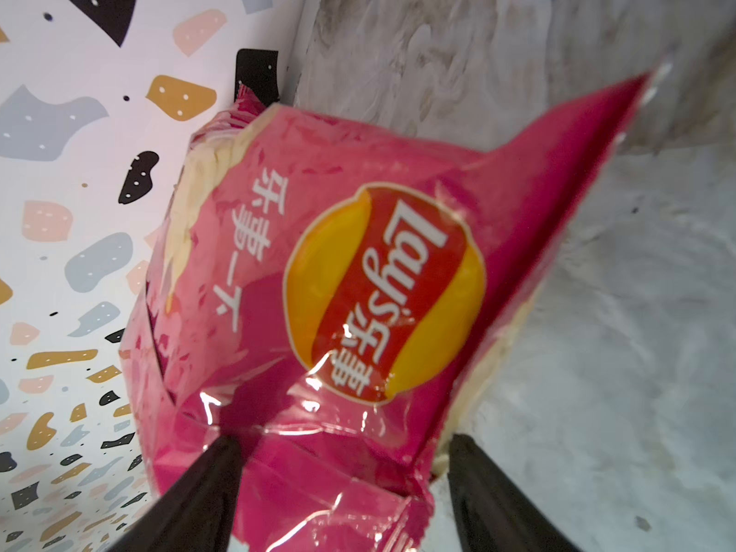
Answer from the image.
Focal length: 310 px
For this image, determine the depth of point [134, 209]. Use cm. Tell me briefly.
Measured from the camera, point [134, 209] is 22.1 centimetres away.
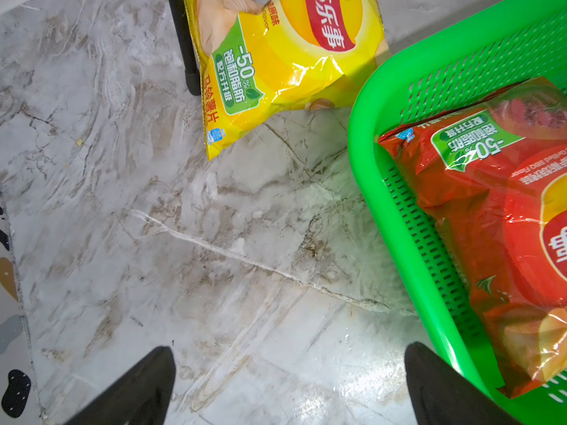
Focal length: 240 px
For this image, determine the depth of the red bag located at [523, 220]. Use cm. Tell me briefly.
Measured from the camera, the red bag located at [523, 220] is 15.3 centimetres away.
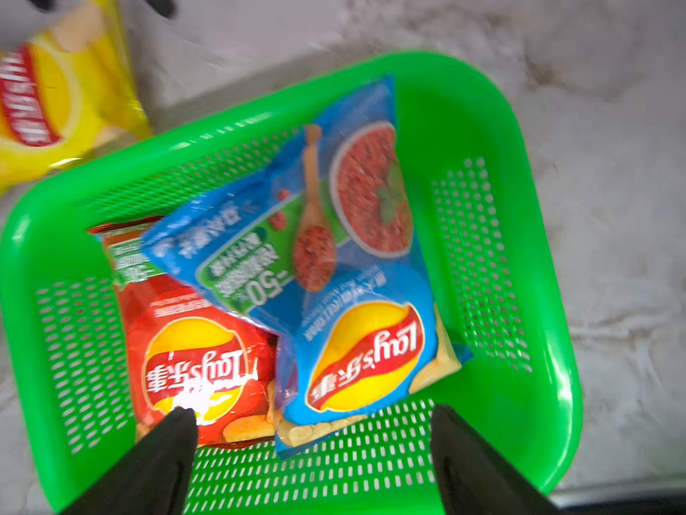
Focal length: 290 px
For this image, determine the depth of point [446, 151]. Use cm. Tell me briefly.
Measured from the camera, point [446, 151] is 21.5 centimetres away.
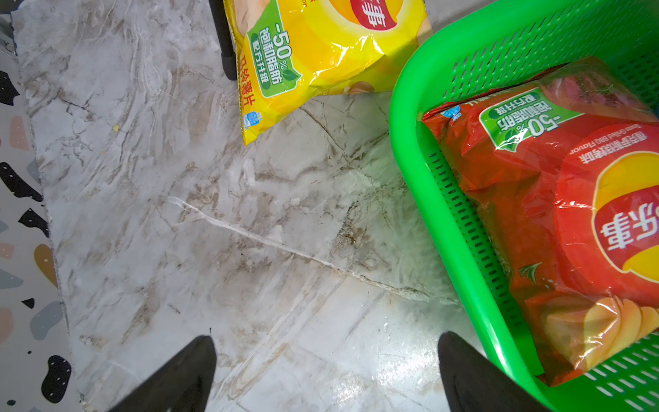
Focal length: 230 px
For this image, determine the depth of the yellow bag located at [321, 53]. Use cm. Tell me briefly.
Measured from the camera, the yellow bag located at [321, 53] is 18.2 centimetres away.
